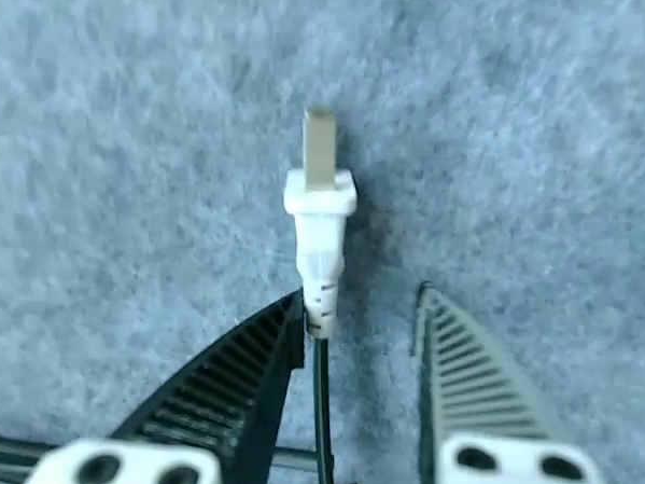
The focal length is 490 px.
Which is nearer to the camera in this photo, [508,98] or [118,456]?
[118,456]

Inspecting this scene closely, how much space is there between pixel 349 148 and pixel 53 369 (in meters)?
0.11

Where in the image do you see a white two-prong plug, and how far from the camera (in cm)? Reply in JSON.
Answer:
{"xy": [320, 212], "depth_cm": 10.6}

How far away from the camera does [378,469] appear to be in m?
0.14

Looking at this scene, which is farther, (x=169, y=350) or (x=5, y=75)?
(x=169, y=350)

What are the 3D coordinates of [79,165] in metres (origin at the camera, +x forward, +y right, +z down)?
(0.121, -0.060, -0.019)

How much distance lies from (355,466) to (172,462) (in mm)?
86

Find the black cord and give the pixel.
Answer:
(322, 412)

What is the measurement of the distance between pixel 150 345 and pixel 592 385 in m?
0.12

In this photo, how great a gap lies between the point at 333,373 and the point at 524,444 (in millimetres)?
66

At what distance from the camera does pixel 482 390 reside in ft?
0.29

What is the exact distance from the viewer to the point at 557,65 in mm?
103

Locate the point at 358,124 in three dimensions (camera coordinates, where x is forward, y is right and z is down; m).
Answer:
(0.111, 0.008, -0.027)

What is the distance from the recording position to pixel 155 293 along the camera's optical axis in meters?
0.13

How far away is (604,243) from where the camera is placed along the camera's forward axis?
0.375ft

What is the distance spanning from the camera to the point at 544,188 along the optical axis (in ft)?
0.37

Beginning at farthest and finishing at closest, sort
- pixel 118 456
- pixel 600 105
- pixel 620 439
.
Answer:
pixel 620 439 → pixel 600 105 → pixel 118 456

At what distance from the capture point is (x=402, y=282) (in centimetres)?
12.3

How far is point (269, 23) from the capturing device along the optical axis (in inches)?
4.17
